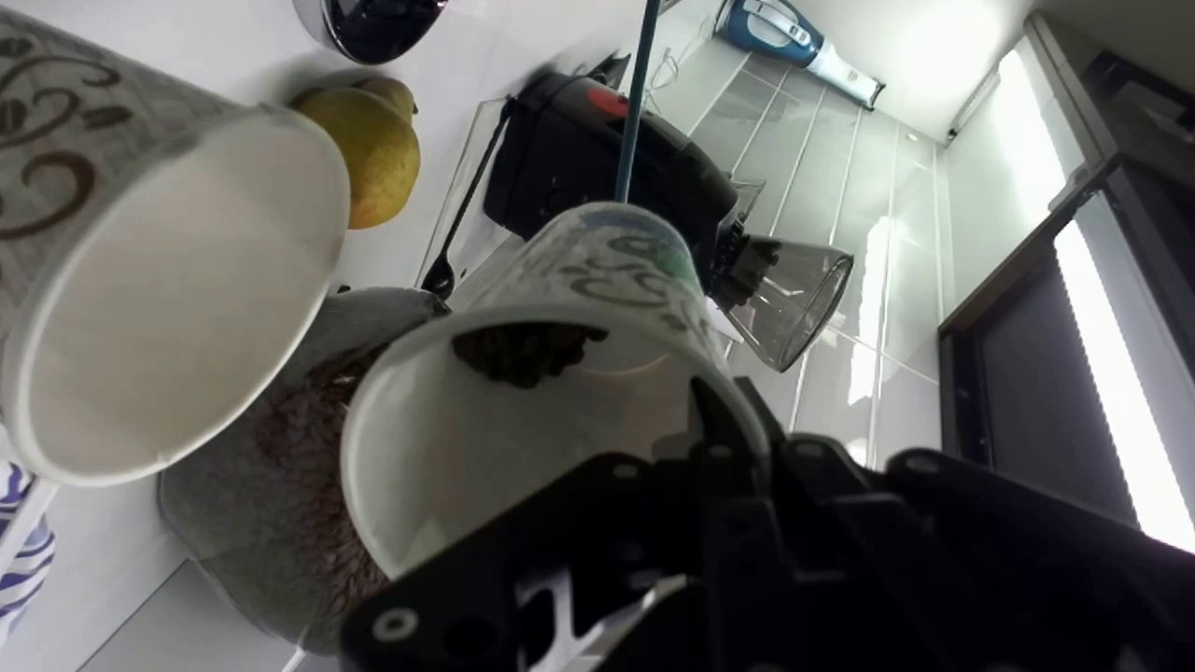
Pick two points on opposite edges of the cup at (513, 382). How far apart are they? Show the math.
Physical span ≈ 8.3 cm
Opposite edges: (342, 440), (706, 318)
Span in pixels = √((706 - 342)² + (440 - 318)²) = 384 px
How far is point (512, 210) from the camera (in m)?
0.674
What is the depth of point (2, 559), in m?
0.252
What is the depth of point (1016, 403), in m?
0.808
